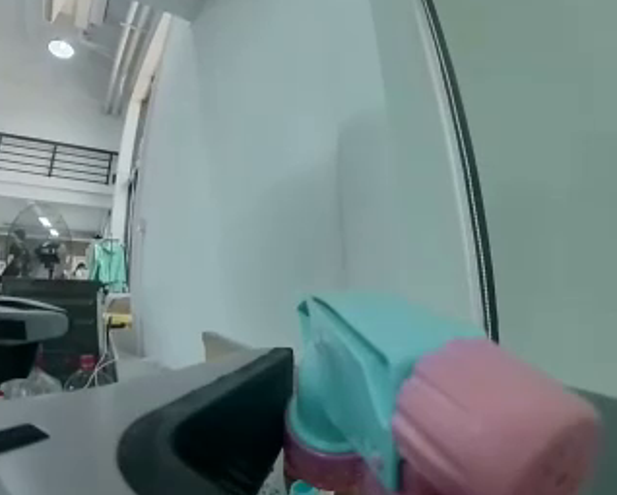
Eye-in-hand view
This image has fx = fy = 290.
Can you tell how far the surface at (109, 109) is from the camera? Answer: Seen from the camera, the surface at (109, 109) lies at a depth of 208.2 in.
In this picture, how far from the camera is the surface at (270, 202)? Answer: From where the picture was taken, the surface at (270, 202) is about 24.5 in away.
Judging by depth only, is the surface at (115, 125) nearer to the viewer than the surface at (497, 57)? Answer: no
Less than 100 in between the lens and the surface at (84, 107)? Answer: no
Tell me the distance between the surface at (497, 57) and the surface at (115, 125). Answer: A straight line from the surface at (497, 57) to the surface at (115, 125) would be 276.0 in long.
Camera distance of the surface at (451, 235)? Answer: Measured from the camera, the surface at (451, 235) is 16.5 in away.
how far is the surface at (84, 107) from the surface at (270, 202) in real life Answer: Measured in 3D, the distance from the surface at (270, 202) to the surface at (84, 107) is 269.3 in.
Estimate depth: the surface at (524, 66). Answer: In camera coordinates, the surface at (524, 66) has a depth of 14.5 in.
